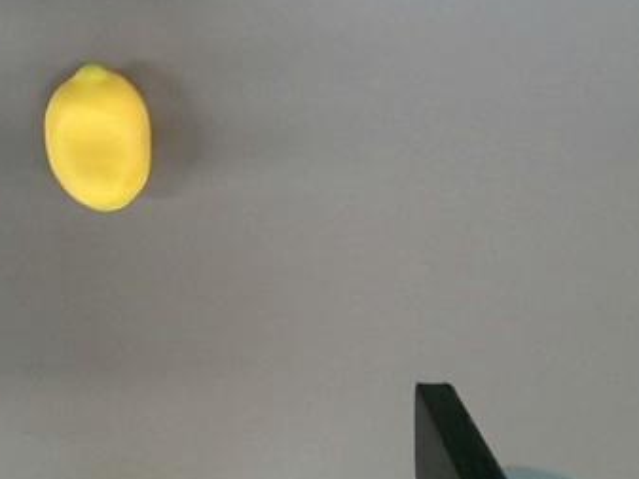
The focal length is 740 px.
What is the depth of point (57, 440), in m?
0.548
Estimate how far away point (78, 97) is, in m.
0.427
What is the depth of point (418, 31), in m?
0.457
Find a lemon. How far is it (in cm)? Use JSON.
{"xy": [97, 120], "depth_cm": 42.6}
